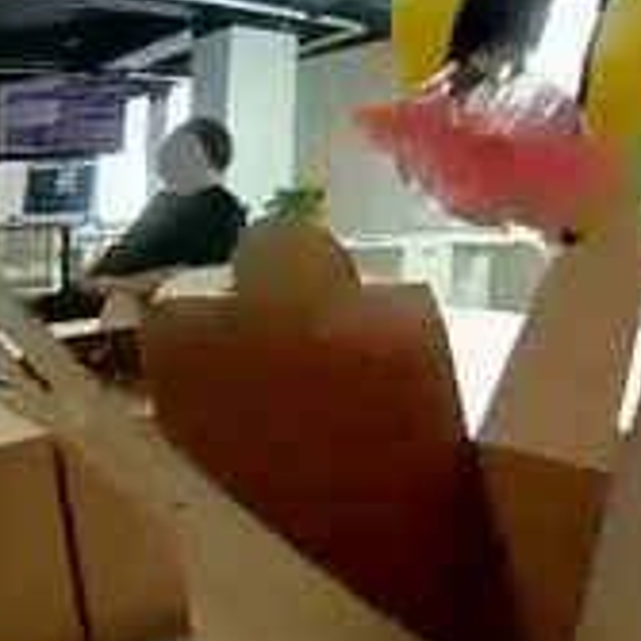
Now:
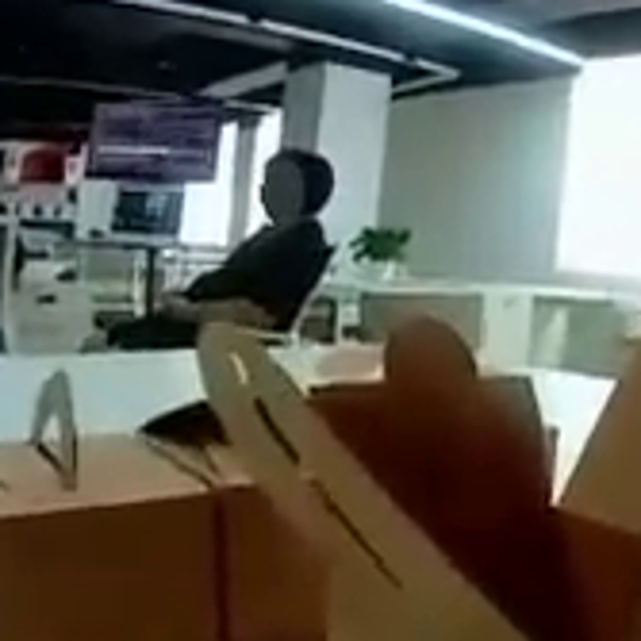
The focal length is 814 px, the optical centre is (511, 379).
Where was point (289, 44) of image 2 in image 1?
[192, 10]
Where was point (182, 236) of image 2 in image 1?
[95, 212]
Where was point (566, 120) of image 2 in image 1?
hidden
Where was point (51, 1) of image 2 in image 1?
out of view
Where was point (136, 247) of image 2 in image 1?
[50, 227]
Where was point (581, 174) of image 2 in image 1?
hidden
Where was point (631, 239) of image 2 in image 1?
hidden
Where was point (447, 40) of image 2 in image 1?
out of view
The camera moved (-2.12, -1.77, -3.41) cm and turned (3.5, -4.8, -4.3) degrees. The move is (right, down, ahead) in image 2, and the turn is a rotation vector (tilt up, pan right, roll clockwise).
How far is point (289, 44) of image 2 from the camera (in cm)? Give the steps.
Same point in image 1: (192, 10)
Lens distortion: too large to triangulate
Estimated depth ≈ 535.7 cm
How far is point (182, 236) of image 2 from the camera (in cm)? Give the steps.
Same point in image 1: (95, 212)
Lens distortion: too large to triangulate
Estimated depth ≈ 316.1 cm
